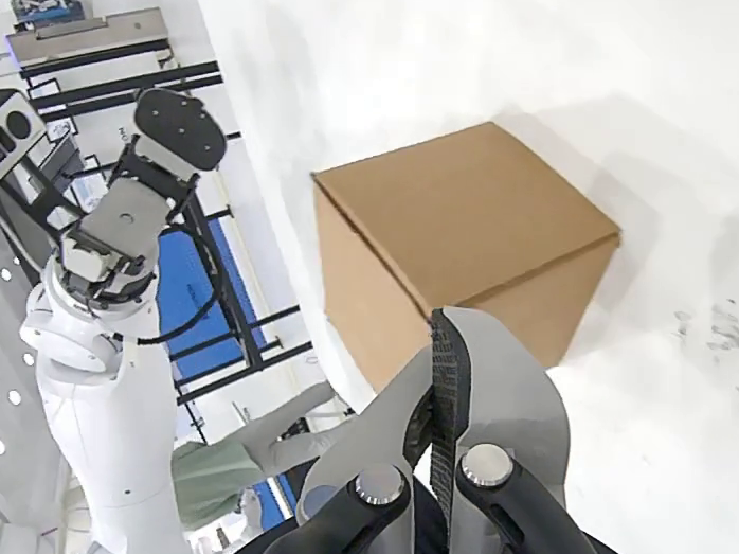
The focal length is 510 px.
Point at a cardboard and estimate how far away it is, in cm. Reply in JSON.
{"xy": [462, 219], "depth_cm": 17.7}
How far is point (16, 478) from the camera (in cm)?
476.2
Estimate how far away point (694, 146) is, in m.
0.143
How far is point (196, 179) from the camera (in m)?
0.354
